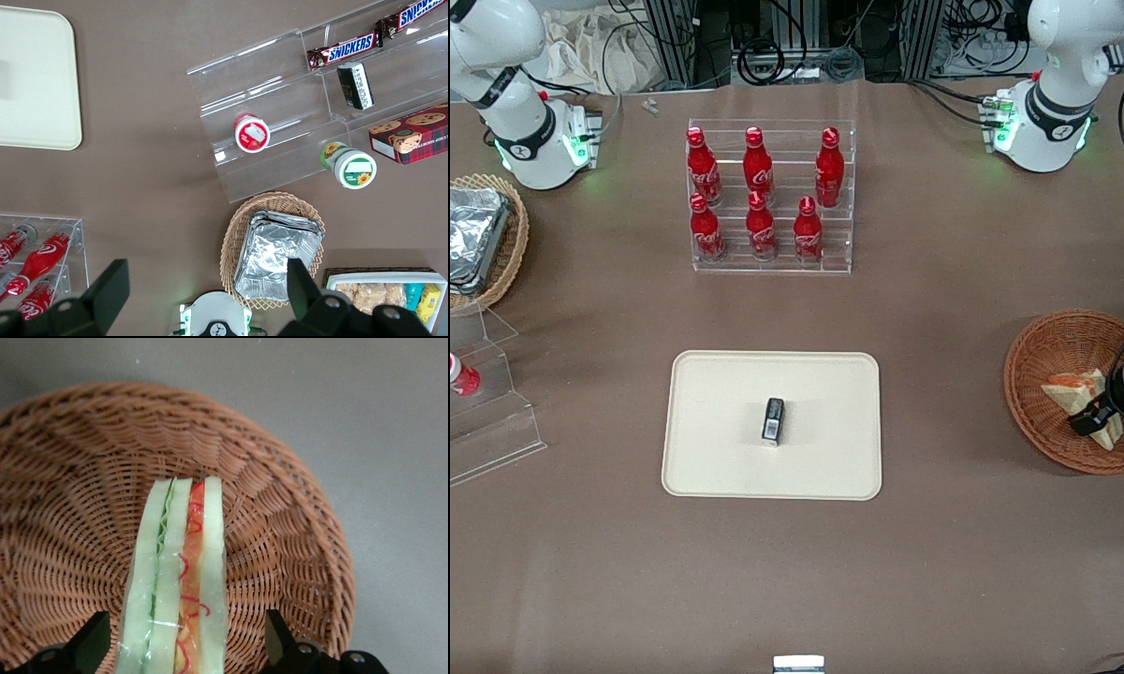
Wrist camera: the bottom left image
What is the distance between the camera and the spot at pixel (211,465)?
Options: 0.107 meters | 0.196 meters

0.196 meters

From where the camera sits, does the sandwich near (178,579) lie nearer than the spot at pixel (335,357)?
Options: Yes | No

Yes

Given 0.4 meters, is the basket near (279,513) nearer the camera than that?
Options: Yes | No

Yes

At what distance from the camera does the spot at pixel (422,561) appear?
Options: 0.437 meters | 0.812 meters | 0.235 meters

0.235 meters

